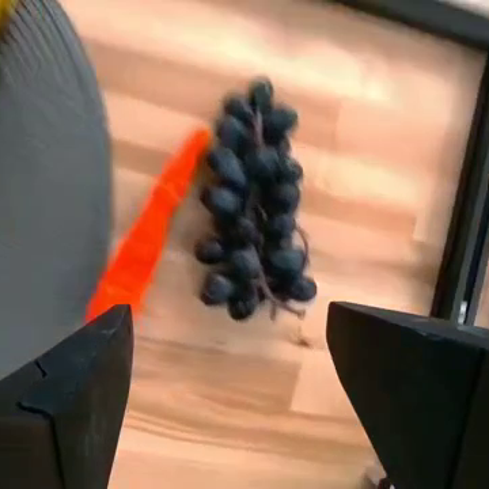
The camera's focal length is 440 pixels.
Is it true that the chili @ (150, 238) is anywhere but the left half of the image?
no
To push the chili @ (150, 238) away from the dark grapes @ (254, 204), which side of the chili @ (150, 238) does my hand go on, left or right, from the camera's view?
right
